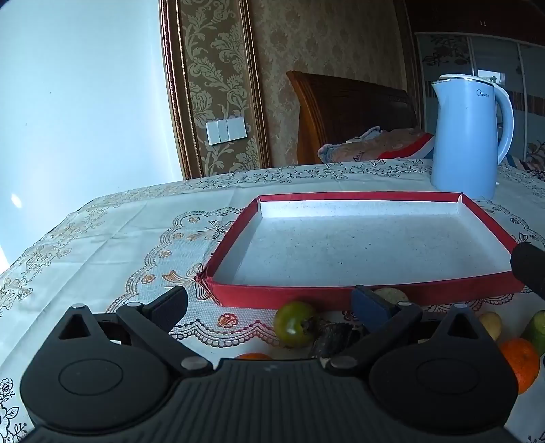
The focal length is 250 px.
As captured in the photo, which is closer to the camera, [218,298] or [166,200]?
[218,298]

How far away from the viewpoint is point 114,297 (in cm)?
24.3

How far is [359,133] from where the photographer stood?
1.461 m

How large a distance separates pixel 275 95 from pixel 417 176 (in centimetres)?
87.1

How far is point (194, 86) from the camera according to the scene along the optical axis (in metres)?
0.806

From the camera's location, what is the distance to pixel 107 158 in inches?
29.08

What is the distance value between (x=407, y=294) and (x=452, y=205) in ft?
0.748

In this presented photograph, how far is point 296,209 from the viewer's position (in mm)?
361

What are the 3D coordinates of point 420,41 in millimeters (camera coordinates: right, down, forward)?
(2109, -2593, 2375)

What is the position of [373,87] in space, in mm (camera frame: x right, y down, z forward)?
(796, -1076, 1634)

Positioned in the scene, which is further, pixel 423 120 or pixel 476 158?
pixel 423 120

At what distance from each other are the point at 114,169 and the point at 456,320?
0.957 m

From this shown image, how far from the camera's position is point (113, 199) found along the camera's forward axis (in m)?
0.607

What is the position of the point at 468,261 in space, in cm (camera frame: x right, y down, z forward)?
(22.2, 3.8, 21.9)

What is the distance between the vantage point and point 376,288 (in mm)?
172

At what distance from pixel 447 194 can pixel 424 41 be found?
12.296 ft

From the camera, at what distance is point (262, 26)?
0.949 meters

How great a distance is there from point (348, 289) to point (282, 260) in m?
0.110

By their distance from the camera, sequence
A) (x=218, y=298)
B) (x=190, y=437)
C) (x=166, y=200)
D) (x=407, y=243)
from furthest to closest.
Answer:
(x=166, y=200) → (x=407, y=243) → (x=218, y=298) → (x=190, y=437)

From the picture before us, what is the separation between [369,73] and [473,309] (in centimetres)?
208.3

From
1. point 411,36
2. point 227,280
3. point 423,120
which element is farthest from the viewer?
point 423,120

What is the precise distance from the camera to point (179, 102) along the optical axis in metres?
0.781

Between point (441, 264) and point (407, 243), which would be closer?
point (441, 264)
